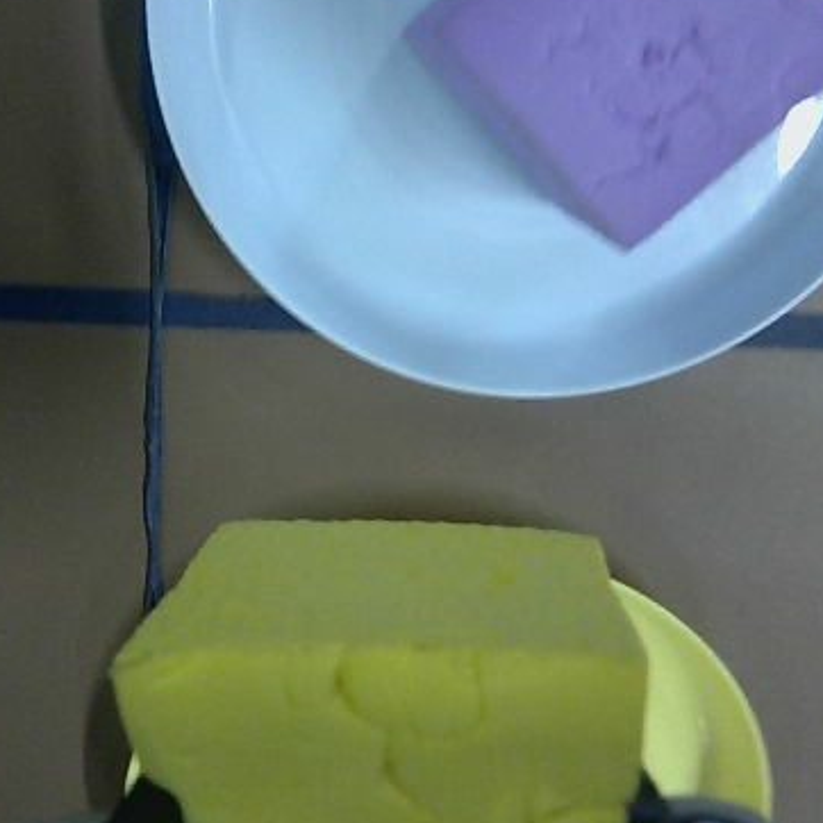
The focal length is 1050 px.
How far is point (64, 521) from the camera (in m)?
0.313
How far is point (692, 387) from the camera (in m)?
0.300
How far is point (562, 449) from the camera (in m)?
0.309
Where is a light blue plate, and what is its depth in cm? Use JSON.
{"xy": [323, 205], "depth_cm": 27.8}
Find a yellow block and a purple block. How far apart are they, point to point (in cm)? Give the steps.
Yellow block: pixel (396, 719), depth ≈ 11.8 cm
Purple block: pixel (633, 30), depth ≈ 21.3 cm
Difference across the image ≈ 12.1 cm
Depth difference = 21.3 - 11.8 = 9.5 cm
Total distance = √(difference across the image² + depth difference²) = √(12.1² + 9.5²) = 15.4 cm
